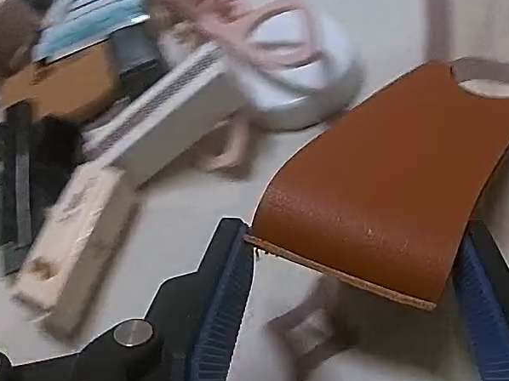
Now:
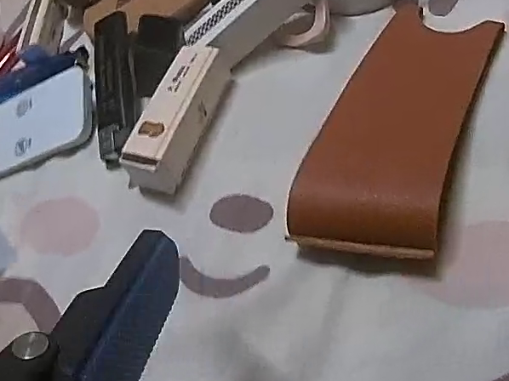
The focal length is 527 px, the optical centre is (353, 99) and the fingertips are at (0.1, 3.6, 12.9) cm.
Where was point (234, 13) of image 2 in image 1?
[140, 128]
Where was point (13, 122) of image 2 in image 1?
out of view
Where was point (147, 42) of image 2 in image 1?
[42, 157]
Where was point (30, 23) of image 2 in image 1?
out of view
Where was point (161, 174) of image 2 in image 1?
[56, 317]
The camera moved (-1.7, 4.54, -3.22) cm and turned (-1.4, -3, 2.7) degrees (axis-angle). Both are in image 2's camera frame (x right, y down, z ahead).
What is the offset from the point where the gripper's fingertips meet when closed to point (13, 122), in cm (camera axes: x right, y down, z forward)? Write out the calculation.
Match in image 1: out of view, so can't triangulate
Estimated depth ≈ 22.8 cm
Right of the camera ≈ -17.4 cm
Down from the camera ≈ 1.2 cm
Offset = (right, down, depth) - fingertips = (-17.4, 1.2, 22.8) - (0.1, 3.6, 12.9) = (-17.5, -2.4, 9.9) cm
Would closing now pinch that exact spot? no
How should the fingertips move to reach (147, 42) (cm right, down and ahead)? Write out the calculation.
Match in image 1: (42, 157)
Lens distortion: too large to triangulate
Estimated depth ≈ 21.4 cm
Right of the camera ≈ -8.9 cm
Down from the camera ≈ -2.4 cm
Offset = (right, down, depth) - fingertips = (-8.9, -2.4, 21.4) - (0.1, 3.6, 12.9) = (-9.0, -6.0, 8.5) cm
Would closing now pinch that exact spot? no
